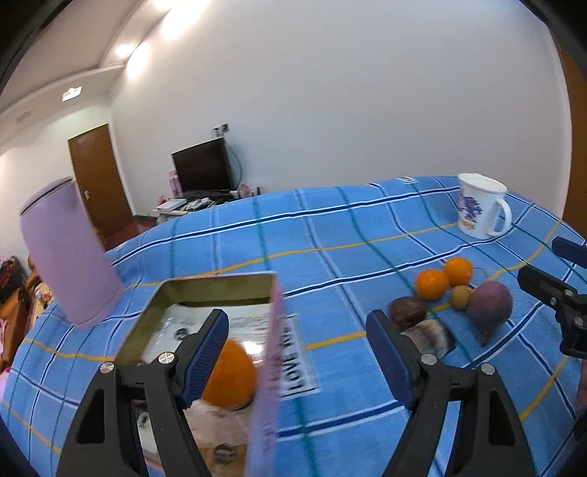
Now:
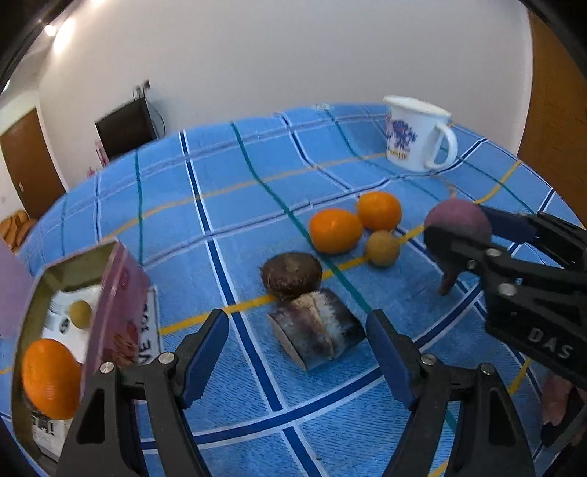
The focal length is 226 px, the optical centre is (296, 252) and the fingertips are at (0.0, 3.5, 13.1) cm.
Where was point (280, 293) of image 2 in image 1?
[404, 321]
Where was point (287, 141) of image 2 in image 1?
[384, 210]
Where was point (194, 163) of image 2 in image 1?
[311, 219]
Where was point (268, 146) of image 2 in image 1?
[370, 213]
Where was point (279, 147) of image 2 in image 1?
[379, 214]
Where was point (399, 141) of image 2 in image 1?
[469, 214]
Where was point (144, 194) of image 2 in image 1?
[266, 238]
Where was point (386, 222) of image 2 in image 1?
[463, 280]
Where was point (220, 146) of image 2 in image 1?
[333, 208]
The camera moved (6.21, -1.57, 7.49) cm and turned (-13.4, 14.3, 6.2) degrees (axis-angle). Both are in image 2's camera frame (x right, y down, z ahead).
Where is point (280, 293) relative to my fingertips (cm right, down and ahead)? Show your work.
Match in image 1: (404, 321)
Lens distortion: too large to triangulate
Depth by eye ≈ 13.3 cm
Right of the camera = (x − centre x) × depth ÷ focal length = (280 − 296) × 13.3 ÷ 226 = -0.9 cm
Down from the camera = (y − centre y) × depth ÷ focal length = (293 − 252) × 13.3 ÷ 226 = 2.4 cm
Offset = (right, down, depth) − fingertips = (-0.9, 2.4, 13.3) − (0.0, 3.5, 13.1) = (-0.9, -1.1, 0.2) cm
Between the fingers? maybe
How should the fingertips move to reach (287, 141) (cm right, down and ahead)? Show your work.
Match in image 1: (384, 210)
Lens distortion: too large to triangulate
Depth by eye ≈ 29.2 cm
Right of the camera ≈ -1.3 cm
Down from the camera ≈ -15.8 cm
Offset = (right, down, depth) − fingertips = (-1.3, -15.8, 29.2) − (0.0, 3.5, 13.1) = (-1.3, -19.3, 16.1) cm
Between the fingers? no
